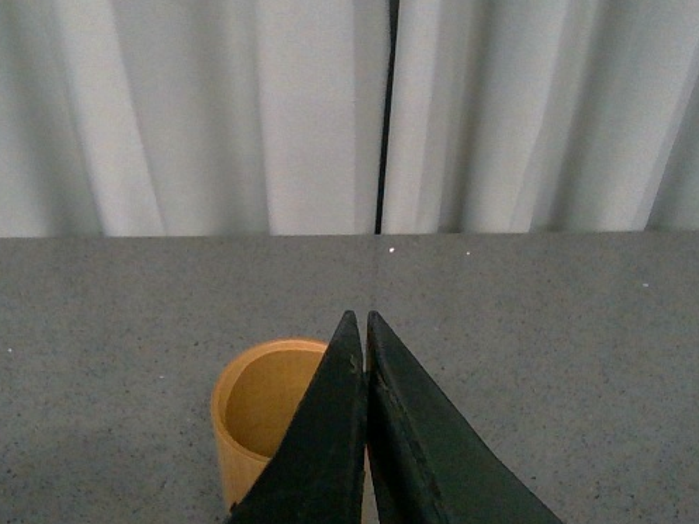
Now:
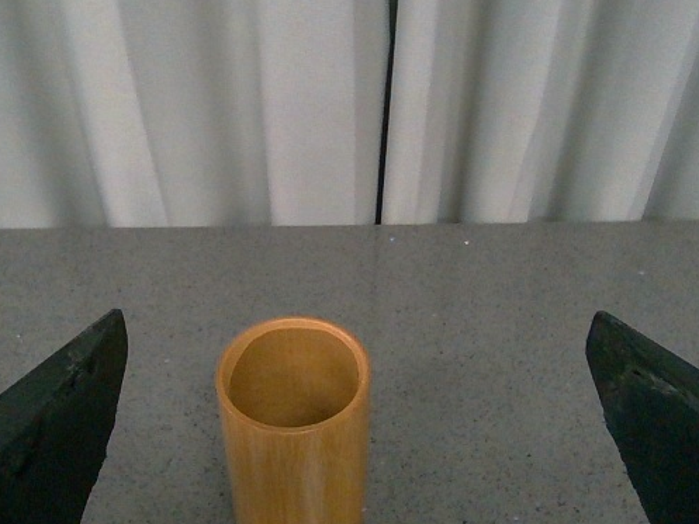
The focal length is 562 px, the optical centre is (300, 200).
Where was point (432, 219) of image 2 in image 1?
[433, 229]
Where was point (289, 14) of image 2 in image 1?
[287, 21]
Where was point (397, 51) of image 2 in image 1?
[398, 58]
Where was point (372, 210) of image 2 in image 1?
[371, 219]
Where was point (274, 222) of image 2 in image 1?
[273, 232]
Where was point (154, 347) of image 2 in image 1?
[148, 362]
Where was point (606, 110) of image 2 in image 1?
[610, 118]
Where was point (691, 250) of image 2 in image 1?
[696, 262]
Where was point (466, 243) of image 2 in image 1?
[467, 254]
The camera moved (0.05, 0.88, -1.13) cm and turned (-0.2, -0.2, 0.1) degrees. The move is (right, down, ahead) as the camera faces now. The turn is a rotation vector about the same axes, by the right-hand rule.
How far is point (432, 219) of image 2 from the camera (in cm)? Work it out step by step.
Same point in image 1: (433, 229)
Lens distortion: small
Corrected for the turn = (433, 229) rotated by (0.2, 0.2, -0.1) degrees = (435, 227)
Parallax in y = 227 - 219 = 8 px, too small to triangulate
Depth by eye: about 67.8 cm
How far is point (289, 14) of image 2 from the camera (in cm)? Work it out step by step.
Same point in image 1: (287, 21)
Lens distortion: small
Corrected for the turn = (287, 21) rotated by (0.2, 0.2, -0.1) degrees = (289, 19)
Parallax in y = 19 - 14 = 5 px, too small to triangulate
Depth by eye: about 54.0 cm
